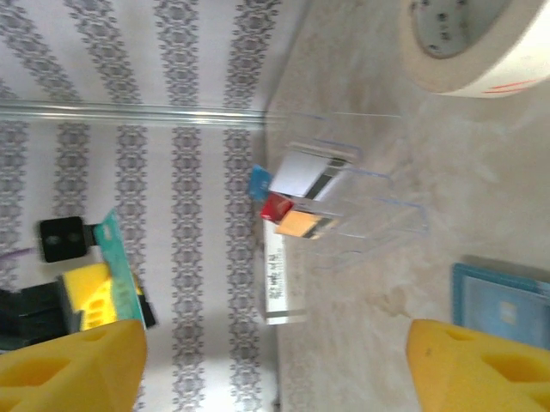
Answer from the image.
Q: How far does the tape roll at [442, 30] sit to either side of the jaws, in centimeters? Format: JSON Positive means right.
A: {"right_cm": 10.5}
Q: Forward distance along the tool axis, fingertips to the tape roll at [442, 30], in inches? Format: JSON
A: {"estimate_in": 6.7}
